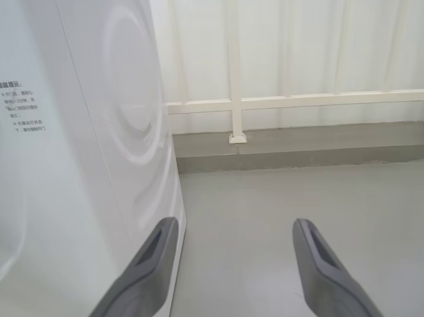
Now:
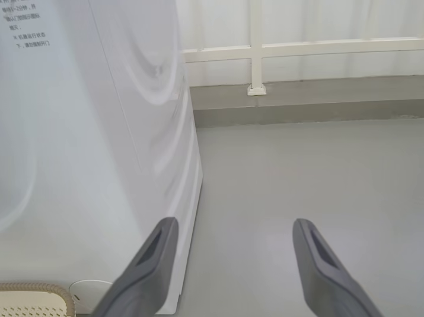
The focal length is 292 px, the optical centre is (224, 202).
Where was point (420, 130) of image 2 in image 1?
[390, 174]
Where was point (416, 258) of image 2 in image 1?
[391, 300]
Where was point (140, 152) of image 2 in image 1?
[124, 211]
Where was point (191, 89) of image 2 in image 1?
[175, 138]
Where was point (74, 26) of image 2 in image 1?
[68, 113]
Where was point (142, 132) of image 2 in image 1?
[127, 193]
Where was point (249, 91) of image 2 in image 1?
[231, 139]
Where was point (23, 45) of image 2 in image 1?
[21, 129]
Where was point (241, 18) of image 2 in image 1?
[222, 75]
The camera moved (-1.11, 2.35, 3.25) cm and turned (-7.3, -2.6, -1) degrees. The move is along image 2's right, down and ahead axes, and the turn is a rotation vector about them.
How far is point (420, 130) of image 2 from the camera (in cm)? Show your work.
In image 1: (390, 174)
Lens distortion: too large to triangulate
Depth by eye ≈ 98.6 cm
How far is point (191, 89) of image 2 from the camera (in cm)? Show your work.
In image 1: (175, 138)
Lens distortion: small
With the camera's turn undone = (175, 138) rotated by (7.3, 2.6, 1) degrees = (188, 97)
Disparity in y = 97 − 89 = 8 px, too small to triangulate
Depth by eye ≈ 122.7 cm
